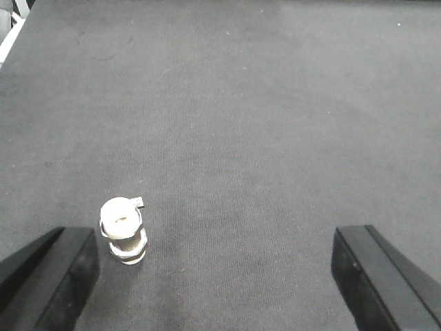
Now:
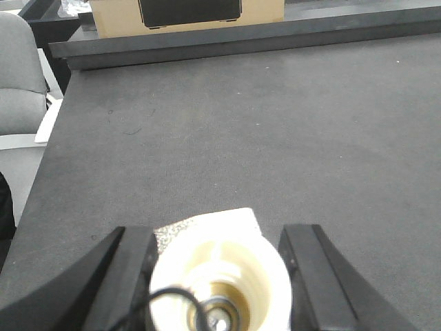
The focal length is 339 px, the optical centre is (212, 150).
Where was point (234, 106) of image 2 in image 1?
[221, 46]
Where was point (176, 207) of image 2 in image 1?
[145, 143]
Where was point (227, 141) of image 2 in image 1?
[209, 81]
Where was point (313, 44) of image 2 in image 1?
out of view
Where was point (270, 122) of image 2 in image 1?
[258, 68]
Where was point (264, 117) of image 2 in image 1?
[252, 62]
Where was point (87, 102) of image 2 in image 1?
[55, 19]
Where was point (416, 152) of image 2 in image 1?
[406, 117]
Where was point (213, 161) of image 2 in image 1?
[192, 100]
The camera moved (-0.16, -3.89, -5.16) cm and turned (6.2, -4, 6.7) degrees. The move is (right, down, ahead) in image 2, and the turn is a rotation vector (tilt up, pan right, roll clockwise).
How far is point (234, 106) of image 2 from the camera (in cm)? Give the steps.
Match in image 1: (221, 46)
Lens distortion: small
Corrected for the turn = (221, 46) rotated by (-6.2, 4, -6.7) degrees = (234, 83)
Parallax in y = 83 - 106 = -23 px
Pixels from centre = 83 - 150 = -67 px
Depth = (focal length * move down - pixels from centre * move ahead) / parallax = (339 * (-3.89) - (-67) * (-5.16)) / (-23) = (-1318.71 - 345.72) / (-23) = -1664.43 / (-23) = 72.4 cm
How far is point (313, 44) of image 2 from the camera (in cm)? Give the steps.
Match in image 1: out of view, so can't triangulate
Depth by eye ~ 91.2 cm
